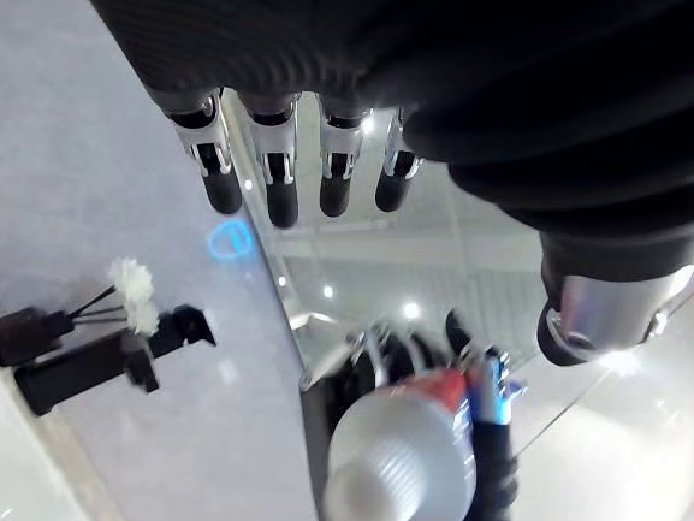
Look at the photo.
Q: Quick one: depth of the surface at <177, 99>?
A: 10.8 cm
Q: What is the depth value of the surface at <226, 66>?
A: 7.6 cm
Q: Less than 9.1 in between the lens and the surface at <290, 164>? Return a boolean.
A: True
